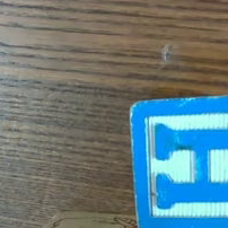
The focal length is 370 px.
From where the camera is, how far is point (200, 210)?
8.0cm

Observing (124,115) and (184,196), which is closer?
(184,196)

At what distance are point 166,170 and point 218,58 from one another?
0.044 m

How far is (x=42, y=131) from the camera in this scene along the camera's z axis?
0.114 m

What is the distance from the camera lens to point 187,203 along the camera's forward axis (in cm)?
8.0

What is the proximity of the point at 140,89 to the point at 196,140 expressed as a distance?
0.117 ft

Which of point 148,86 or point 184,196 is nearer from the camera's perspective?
point 184,196

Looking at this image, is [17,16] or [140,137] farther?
[17,16]

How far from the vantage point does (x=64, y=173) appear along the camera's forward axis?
4.47 inches

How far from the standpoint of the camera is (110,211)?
11.2 centimetres

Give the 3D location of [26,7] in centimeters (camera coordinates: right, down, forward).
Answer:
(-2.7, -3.3, 11.5)

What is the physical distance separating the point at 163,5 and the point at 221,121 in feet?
0.153

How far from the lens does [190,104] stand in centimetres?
8.0

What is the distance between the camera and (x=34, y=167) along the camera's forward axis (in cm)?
11.4

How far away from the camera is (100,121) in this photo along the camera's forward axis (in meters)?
0.112

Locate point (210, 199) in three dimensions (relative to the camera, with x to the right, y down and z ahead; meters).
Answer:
(0.021, 0.019, 0.079)

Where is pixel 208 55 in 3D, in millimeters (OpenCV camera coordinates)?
(27, -16, 109)

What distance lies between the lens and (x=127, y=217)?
10.8 cm

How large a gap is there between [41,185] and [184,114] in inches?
2.21

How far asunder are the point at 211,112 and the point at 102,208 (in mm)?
51

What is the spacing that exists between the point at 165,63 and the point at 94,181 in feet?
0.135
